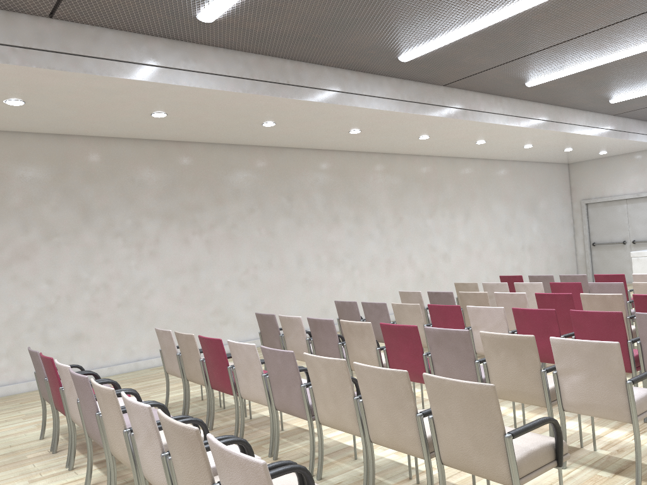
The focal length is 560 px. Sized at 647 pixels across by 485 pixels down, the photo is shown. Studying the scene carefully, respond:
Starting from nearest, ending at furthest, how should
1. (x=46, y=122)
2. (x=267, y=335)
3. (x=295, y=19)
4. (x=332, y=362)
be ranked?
1. (x=332, y=362)
2. (x=295, y=19)
3. (x=267, y=335)
4. (x=46, y=122)

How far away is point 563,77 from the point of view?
29.1 ft

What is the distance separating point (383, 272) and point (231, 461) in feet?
31.8

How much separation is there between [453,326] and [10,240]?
19.2 feet

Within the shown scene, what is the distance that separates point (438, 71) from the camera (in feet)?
26.3

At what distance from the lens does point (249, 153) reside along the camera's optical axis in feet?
32.2

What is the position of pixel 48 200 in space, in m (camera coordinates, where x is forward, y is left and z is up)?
(7.81, 3.83, 0.59)

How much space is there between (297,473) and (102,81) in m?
4.76

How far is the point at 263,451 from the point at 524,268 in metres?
11.6

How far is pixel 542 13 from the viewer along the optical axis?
6.21m

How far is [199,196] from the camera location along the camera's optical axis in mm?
9185

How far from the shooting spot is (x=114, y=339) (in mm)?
8239

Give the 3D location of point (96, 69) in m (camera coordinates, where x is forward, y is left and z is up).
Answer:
(5.61, 2.27, 1.73)

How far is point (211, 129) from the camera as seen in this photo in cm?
833

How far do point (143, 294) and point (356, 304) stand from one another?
344 centimetres

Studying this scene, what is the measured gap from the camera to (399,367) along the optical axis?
16.1 feet

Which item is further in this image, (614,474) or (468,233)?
(468,233)

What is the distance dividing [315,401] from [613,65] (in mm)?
7381

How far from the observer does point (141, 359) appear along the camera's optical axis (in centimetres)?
846

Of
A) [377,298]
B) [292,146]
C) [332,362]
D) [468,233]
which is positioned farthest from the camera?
[468,233]

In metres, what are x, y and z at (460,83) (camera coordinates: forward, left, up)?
(8.76, -2.14, 2.49)

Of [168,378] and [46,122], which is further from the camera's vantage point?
[46,122]

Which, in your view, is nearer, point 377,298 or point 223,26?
point 223,26
